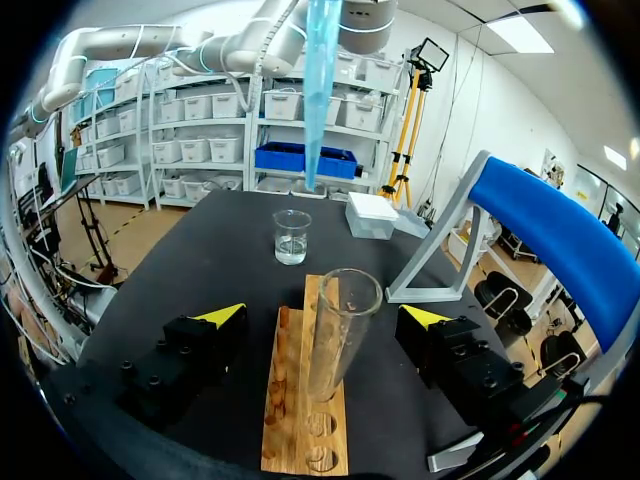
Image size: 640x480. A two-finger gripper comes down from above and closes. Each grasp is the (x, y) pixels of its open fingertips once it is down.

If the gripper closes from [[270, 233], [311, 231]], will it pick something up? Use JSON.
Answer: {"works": true}

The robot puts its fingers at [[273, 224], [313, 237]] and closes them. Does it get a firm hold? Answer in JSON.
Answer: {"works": true}

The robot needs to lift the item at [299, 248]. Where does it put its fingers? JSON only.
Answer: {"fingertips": [[266, 231], [315, 235]]}

